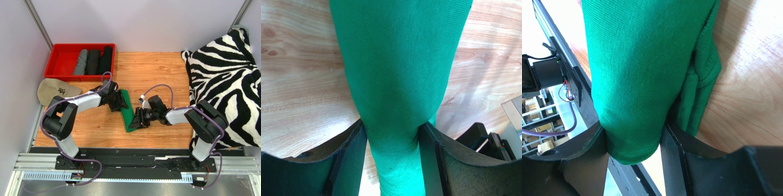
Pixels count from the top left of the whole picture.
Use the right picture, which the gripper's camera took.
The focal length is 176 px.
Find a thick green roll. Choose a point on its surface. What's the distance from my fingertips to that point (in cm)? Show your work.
Where the fingertips would meet: at (634, 117), depth: about 14.9 cm
Thick green roll: at (639, 73), depth: about 9.1 cm
Forward = object depth - fingertip depth = 9.1 - 14.9 = -5.8 cm
Right of the fingertips: about 0.3 cm
Down from the fingertips: about -2.9 cm
Total distance = sqrt(forward^2 + right^2 + down^2) = sqrt((-5.8)^2 + 0.3^2 + (-2.9)^2) = 6.5 cm
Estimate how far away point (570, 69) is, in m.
0.38
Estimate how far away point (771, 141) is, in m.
0.09
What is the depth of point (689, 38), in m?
0.09
